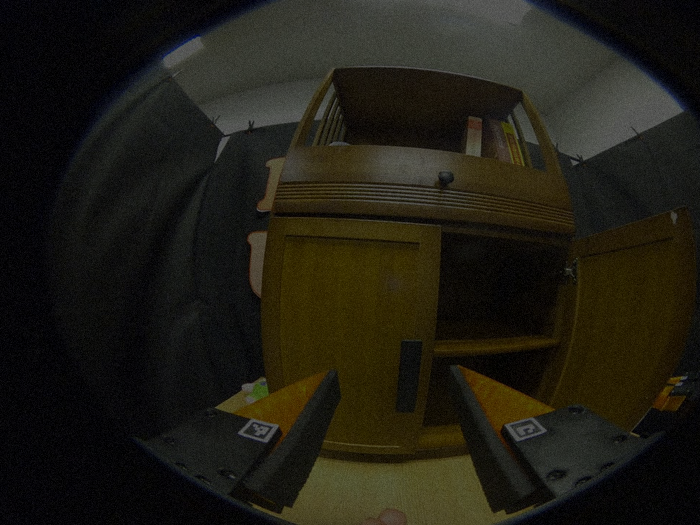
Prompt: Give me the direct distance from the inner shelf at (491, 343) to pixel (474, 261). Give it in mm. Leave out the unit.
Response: 368

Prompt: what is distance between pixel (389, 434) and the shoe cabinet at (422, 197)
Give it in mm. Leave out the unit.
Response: 487

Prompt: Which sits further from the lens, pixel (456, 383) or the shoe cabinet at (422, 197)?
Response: shoe cabinet at (422, 197)

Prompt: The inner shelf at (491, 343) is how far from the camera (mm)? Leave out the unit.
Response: 350

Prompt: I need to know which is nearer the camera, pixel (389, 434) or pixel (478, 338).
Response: pixel (389, 434)

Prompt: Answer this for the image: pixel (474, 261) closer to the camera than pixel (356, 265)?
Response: no

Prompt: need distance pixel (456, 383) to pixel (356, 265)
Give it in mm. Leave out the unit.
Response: 250

